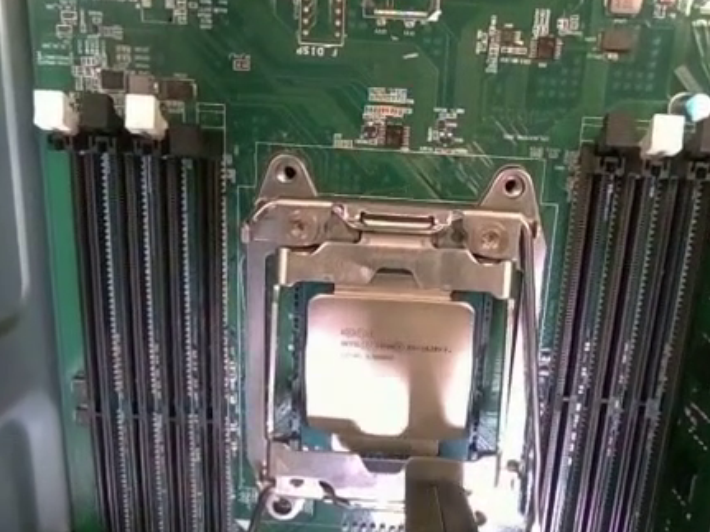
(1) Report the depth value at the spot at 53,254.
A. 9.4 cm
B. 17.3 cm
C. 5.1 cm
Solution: B. 17.3 cm
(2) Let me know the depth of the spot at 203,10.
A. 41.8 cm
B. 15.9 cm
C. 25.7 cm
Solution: B. 15.9 cm
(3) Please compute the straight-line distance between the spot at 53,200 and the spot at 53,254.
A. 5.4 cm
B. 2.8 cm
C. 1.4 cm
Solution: C. 1.4 cm
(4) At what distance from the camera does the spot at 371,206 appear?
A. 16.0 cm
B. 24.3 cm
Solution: A. 16.0 cm
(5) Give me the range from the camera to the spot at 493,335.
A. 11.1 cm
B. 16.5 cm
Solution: B. 16.5 cm
